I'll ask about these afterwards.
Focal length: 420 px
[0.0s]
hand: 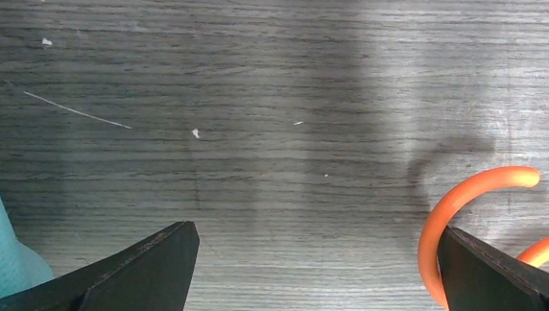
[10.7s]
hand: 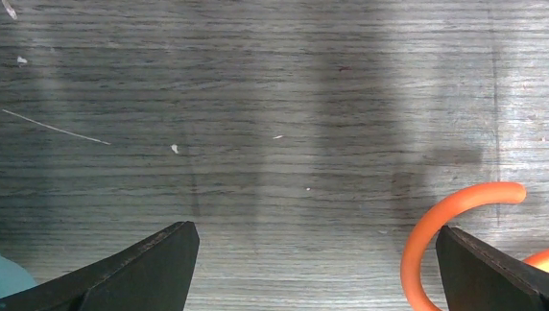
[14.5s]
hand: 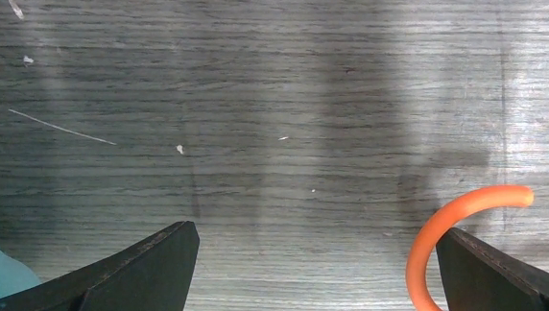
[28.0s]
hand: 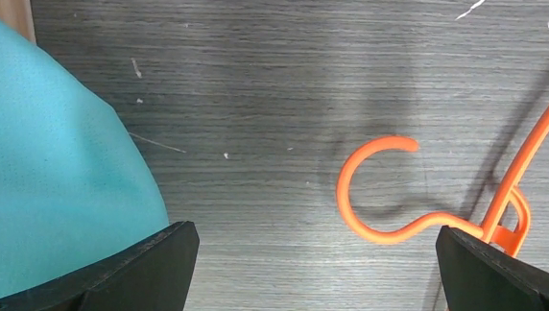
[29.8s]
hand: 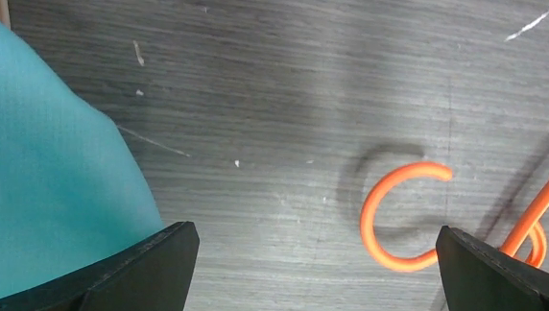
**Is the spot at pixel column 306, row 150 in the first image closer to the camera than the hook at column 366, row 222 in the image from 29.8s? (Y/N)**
Y

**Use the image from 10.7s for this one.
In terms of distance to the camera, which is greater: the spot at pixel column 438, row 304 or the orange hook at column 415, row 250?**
the spot at pixel column 438, row 304

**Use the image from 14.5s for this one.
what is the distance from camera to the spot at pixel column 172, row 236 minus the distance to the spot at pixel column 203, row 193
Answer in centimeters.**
-2.3 centimeters

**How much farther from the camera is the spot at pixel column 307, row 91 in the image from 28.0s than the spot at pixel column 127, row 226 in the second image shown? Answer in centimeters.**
6.8 centimeters

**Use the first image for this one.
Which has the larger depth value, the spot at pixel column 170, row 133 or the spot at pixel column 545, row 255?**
the spot at pixel column 170, row 133

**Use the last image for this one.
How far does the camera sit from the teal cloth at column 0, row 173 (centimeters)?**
14.2 centimeters

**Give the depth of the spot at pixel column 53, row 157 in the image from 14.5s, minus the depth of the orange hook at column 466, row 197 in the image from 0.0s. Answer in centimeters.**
2.6 centimeters

